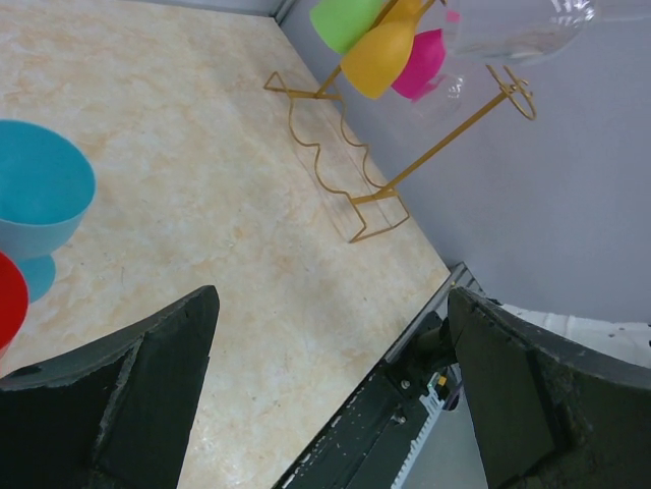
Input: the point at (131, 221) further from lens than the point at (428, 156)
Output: No
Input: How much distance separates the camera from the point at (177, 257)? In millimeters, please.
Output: 485
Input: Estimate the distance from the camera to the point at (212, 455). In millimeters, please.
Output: 408
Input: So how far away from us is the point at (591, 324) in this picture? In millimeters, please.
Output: 507
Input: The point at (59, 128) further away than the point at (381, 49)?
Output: No
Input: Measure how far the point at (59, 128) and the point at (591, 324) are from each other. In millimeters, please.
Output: 701
